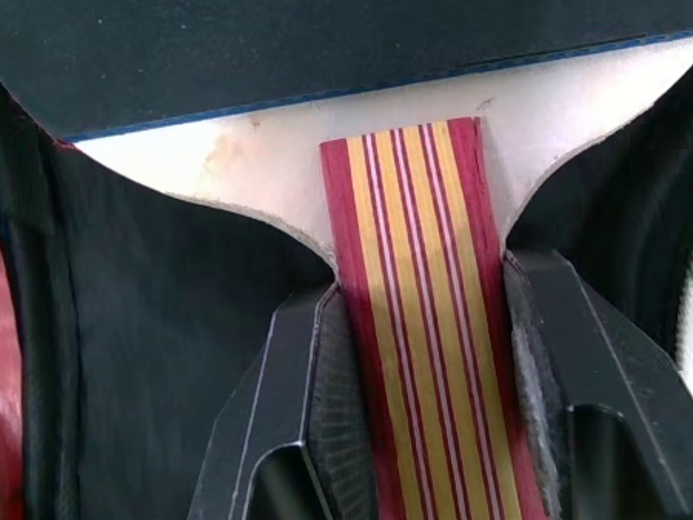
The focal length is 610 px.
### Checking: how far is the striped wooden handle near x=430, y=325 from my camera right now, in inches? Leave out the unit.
3.5

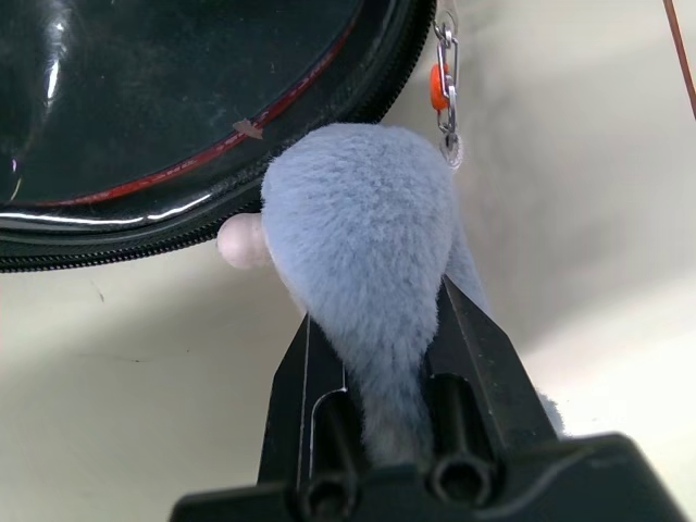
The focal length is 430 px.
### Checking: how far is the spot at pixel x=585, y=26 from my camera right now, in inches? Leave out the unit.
5.8

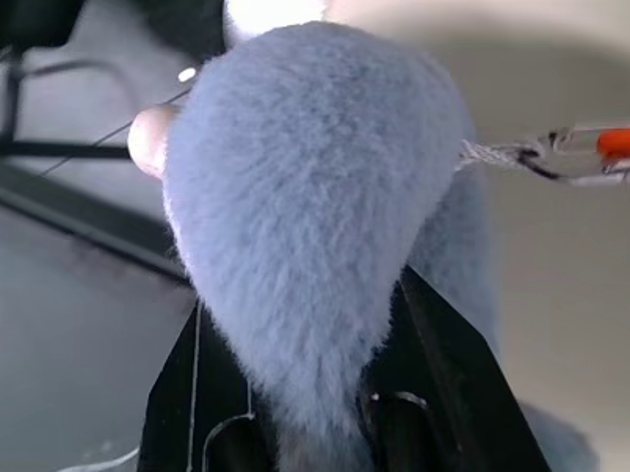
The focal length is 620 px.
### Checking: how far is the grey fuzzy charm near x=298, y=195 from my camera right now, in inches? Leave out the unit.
2.6

